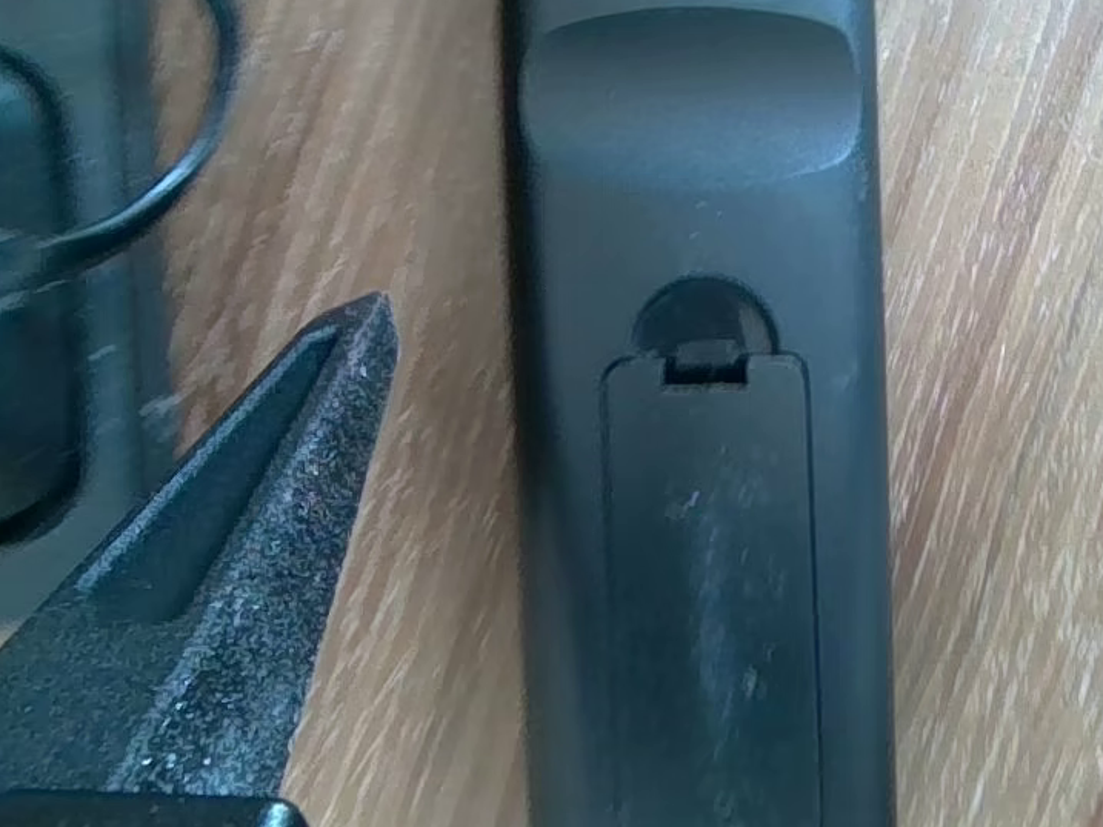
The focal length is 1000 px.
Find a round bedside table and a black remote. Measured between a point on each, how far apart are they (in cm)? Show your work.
Round bedside table: at (1057, 109), depth ≈ 14.7 cm
Black remote: at (689, 189), depth ≈ 11.5 cm
Difference across the image ≈ 5.7 cm
Depth difference = 14.7 - 11.5 = 3.2 cm
Distance = √(difference across the image² + depth difference²) = √(5.7² + 3.2²) = 6.5 cm
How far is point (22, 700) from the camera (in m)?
0.069
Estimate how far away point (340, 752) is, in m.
0.146
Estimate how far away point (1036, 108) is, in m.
0.147
